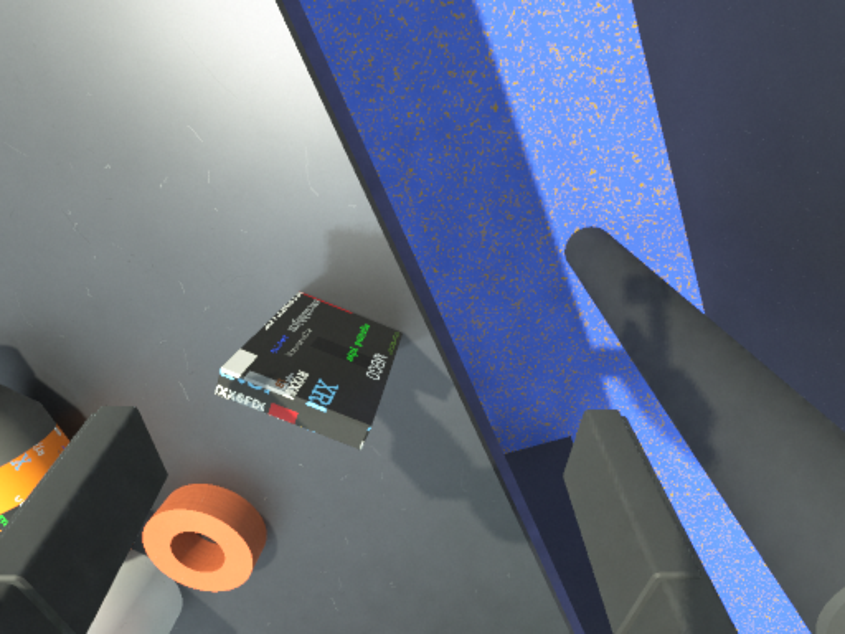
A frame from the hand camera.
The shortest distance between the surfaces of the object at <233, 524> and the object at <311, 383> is 12.5 cm.
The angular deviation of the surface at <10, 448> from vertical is 21°.
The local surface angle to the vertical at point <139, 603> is 3°.
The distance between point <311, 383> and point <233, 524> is 14.8 cm.
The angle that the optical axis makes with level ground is 66°.
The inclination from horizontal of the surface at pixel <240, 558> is 0°.
